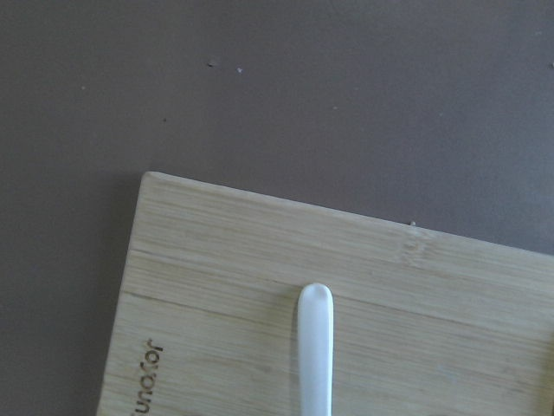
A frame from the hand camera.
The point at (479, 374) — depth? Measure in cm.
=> ~20.2 centimetres
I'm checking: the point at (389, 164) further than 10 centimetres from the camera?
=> Yes
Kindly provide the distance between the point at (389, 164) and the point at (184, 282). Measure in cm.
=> ~12.6 centimetres
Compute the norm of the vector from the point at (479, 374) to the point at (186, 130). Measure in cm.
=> ~19.9 centimetres
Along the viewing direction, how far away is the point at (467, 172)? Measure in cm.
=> ~21.5 centimetres
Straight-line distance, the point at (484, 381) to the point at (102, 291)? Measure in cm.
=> ~20.9 centimetres
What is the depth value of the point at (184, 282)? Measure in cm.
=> ~20.7 centimetres
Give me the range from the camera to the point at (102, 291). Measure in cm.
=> ~22.7 centimetres
